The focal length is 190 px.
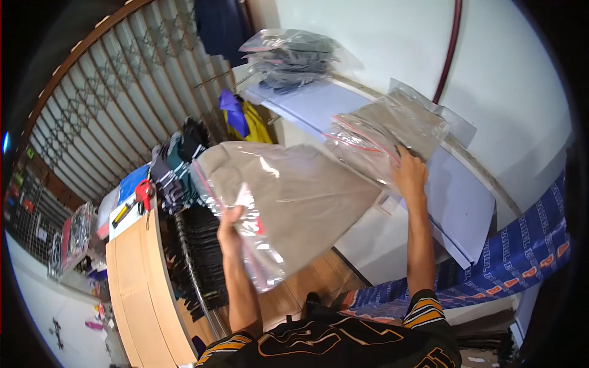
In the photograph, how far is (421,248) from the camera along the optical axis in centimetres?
34.1

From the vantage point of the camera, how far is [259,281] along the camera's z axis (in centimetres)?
26.6

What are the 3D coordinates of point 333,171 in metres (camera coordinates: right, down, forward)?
(0.098, -0.040, 0.430)

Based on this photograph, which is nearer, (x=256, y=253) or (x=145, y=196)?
(x=256, y=253)

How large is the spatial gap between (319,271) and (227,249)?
131.4 centimetres

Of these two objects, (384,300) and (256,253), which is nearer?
(256,253)

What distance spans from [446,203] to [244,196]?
0.532 m

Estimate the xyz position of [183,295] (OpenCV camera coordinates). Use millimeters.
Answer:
(-653, 649, 875)

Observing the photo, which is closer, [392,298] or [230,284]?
[230,284]

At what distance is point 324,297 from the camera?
52.28 inches

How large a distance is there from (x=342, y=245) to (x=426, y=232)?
3.464 feet

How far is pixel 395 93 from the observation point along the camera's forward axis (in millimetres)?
572

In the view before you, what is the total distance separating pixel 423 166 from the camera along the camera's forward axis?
37.5cm

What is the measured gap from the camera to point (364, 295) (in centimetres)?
89.4

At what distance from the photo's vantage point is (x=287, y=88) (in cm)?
70.7

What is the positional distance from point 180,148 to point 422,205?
3.888ft

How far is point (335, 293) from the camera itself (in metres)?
1.333

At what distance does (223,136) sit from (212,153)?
6.733 feet

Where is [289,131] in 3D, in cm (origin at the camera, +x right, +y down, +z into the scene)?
(-1.4, -41.0, 131.5)

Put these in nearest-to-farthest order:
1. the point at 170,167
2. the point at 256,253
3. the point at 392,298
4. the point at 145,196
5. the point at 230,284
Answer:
the point at 256,253
the point at 230,284
the point at 392,298
the point at 145,196
the point at 170,167

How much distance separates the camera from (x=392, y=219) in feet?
3.000

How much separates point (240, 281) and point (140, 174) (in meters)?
1.169

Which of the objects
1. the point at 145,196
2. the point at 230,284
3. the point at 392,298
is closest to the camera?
the point at 230,284
